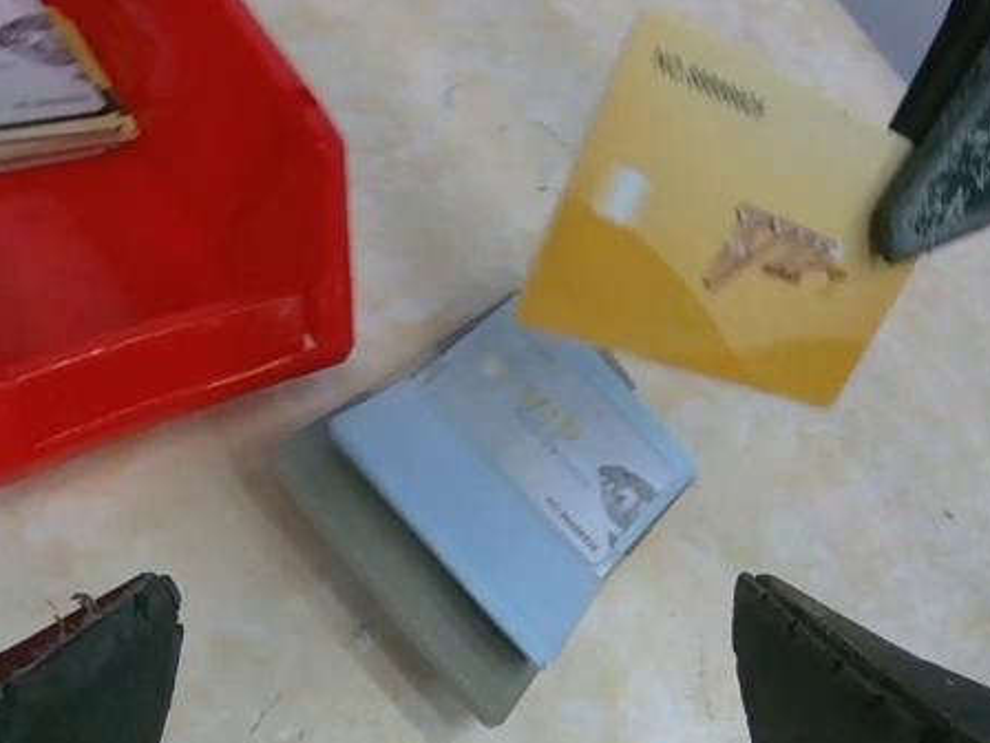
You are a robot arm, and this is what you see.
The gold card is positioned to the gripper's right.
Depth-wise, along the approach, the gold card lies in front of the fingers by six centimetres.
